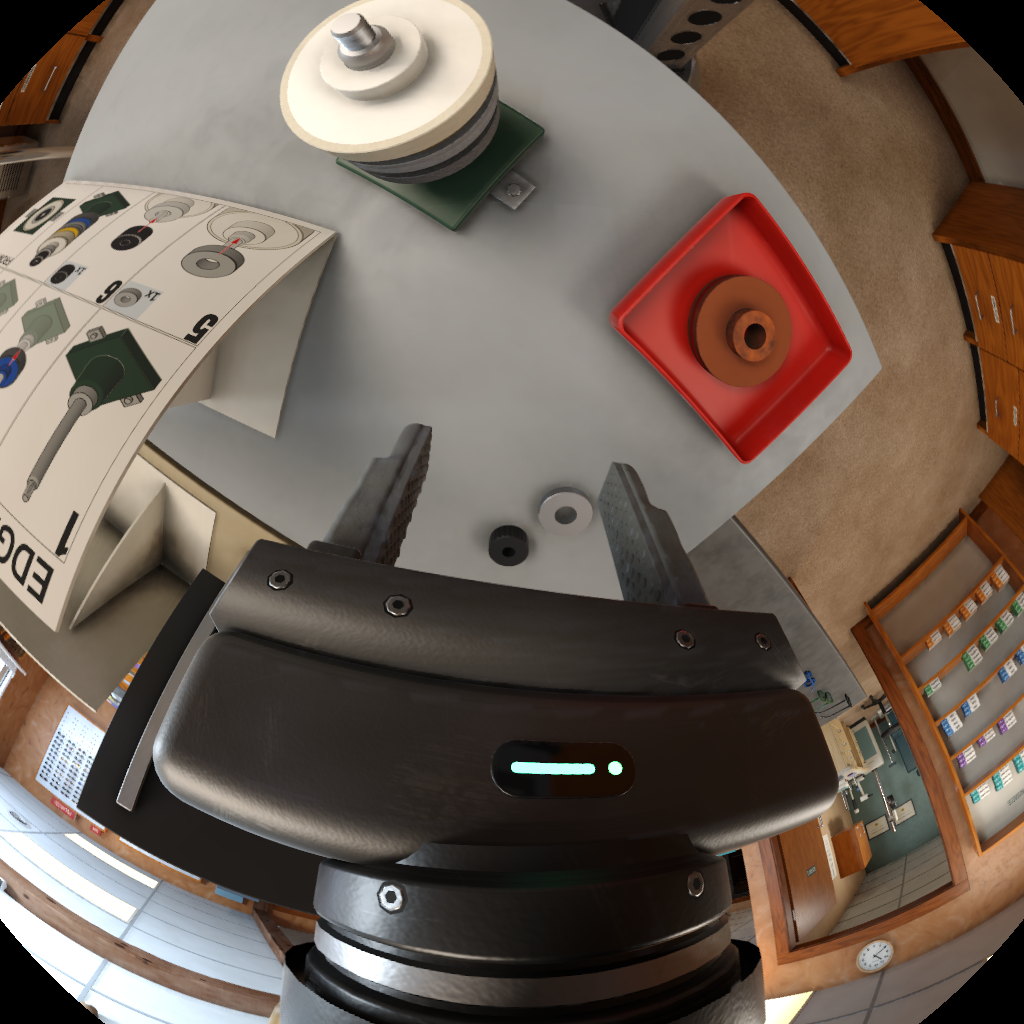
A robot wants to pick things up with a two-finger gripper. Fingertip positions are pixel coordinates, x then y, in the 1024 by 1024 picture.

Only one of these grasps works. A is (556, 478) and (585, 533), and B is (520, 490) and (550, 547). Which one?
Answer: A

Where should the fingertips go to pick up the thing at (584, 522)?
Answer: [[527, 516], [602, 502]]

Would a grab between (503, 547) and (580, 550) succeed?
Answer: No

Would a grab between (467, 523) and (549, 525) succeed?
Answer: No

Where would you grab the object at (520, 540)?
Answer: [[478, 540], [538, 542]]

